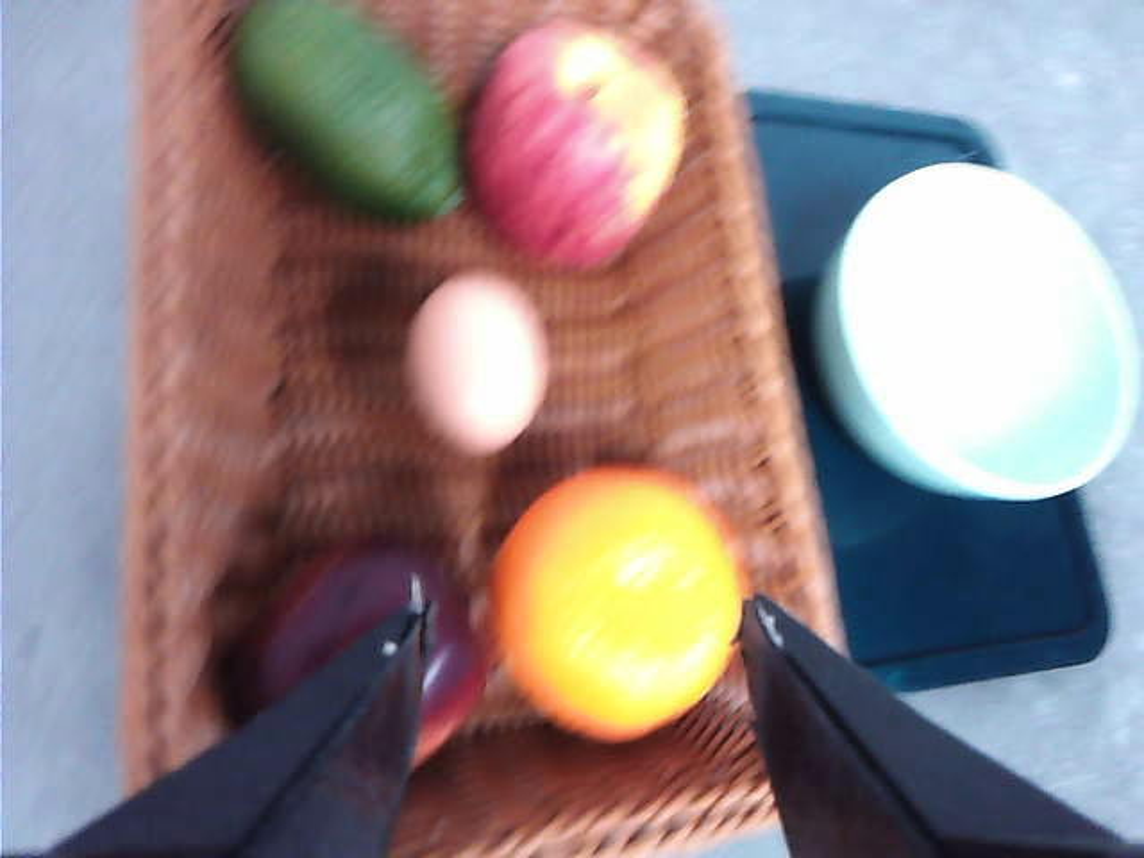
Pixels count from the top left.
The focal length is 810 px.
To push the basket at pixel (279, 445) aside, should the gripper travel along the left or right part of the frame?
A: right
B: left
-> B
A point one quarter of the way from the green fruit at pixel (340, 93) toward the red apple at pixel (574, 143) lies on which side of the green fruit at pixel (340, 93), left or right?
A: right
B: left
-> A
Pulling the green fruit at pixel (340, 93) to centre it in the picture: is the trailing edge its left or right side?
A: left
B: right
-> A
